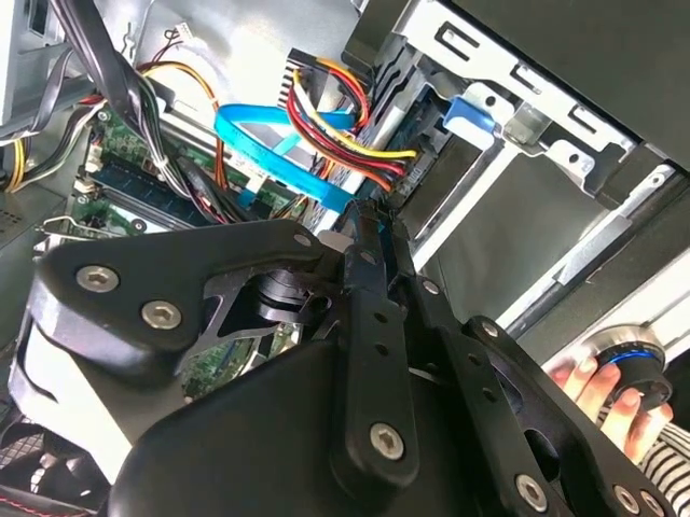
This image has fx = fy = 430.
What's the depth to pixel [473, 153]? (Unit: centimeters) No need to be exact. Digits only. 15
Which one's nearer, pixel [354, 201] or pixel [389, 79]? pixel [354, 201]
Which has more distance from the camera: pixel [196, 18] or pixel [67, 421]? pixel [196, 18]
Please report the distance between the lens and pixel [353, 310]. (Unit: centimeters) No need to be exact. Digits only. 9
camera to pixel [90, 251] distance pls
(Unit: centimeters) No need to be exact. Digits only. 7
